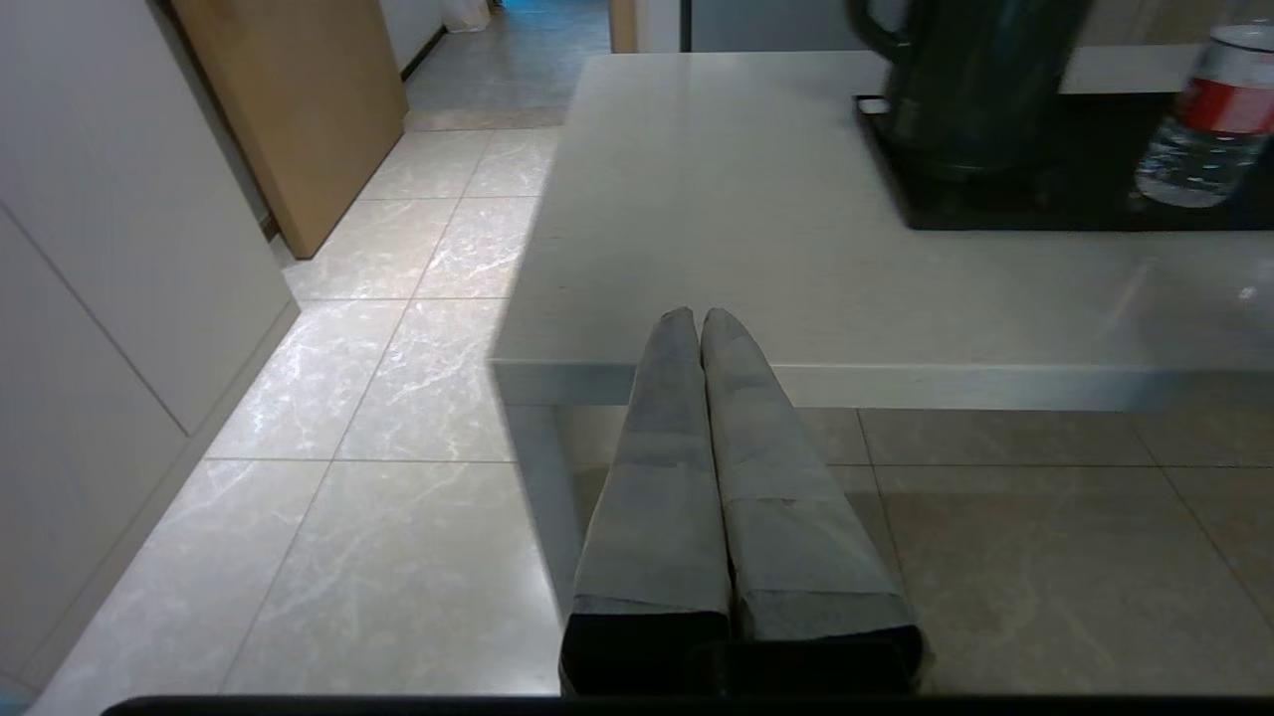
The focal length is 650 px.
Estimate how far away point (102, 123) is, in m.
1.219
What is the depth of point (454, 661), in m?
1.116
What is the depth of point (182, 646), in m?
1.159
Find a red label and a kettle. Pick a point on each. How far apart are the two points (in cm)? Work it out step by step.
Red label: at (1218, 107), depth ≈ 46.0 cm
Kettle: at (979, 51), depth ≈ 48.5 cm
Difference across the image ≈ 16.9 cm
Depth difference = 48.5 - 46.0 = 2.5 cm
Straight-line distance = √(difference across the image² + depth difference²) = √(16.9² + 2.5²) = 17.1 cm
